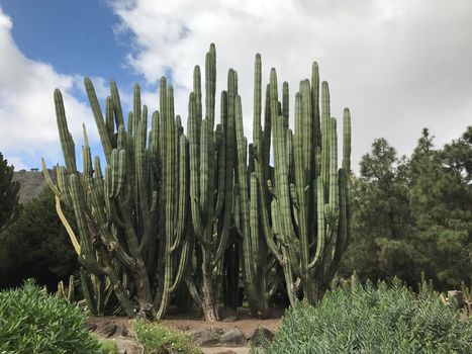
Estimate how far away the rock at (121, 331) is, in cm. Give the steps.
Endpoints: (114, 333), (128, 333)
Real span ≈ 26.0 cm
Span in pixels = 128 - 114 = 14 px
Focal length ≈ 480 px
Depth = focal length * real span / span in pixels = 480 * 26.0 / 14 = 891.4 cm
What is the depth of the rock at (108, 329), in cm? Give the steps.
Endpoints: (99, 329), (117, 329)
Real span ≈ 32.6 cm
Span in pixels = 117 - 99 = 18 px
Depth = focal length * real span / span in pixels = 480 * 32.6 / 18 = 869.3 cm
